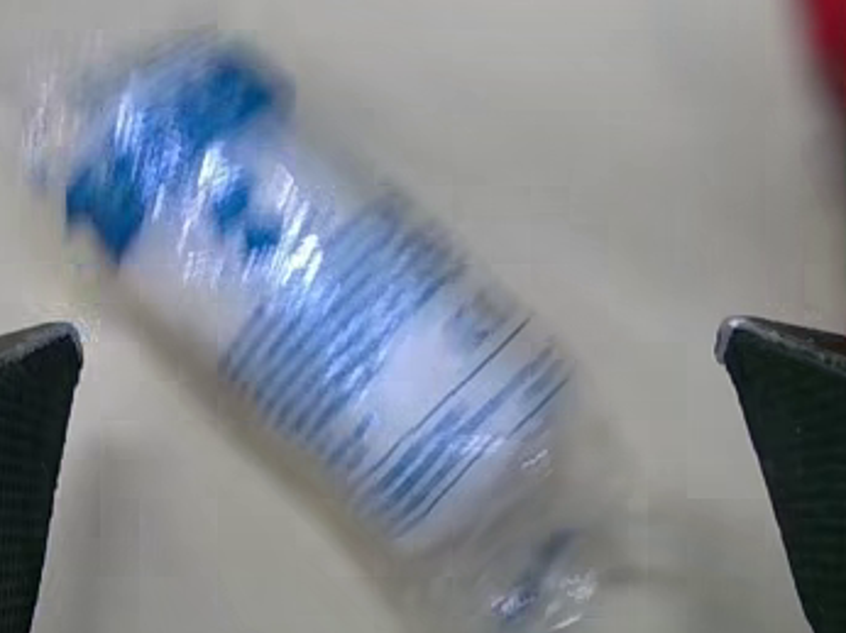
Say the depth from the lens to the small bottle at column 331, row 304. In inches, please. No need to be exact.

4 inches

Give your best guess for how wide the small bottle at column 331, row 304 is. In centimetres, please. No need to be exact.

3 centimetres

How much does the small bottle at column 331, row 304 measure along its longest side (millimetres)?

93 millimetres

